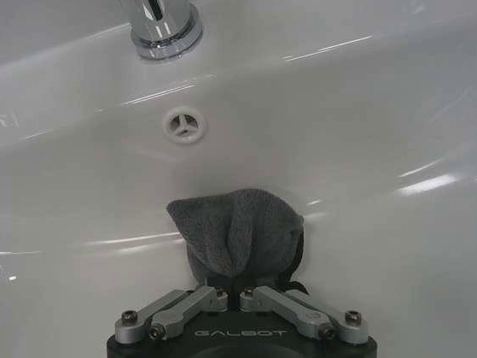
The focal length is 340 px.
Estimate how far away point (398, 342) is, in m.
0.205
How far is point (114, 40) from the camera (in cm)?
24.3
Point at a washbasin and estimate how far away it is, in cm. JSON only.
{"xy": [46, 169], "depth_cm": 23.5}
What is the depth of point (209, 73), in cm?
20.8
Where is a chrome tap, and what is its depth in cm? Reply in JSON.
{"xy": [157, 24], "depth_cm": 20.7}
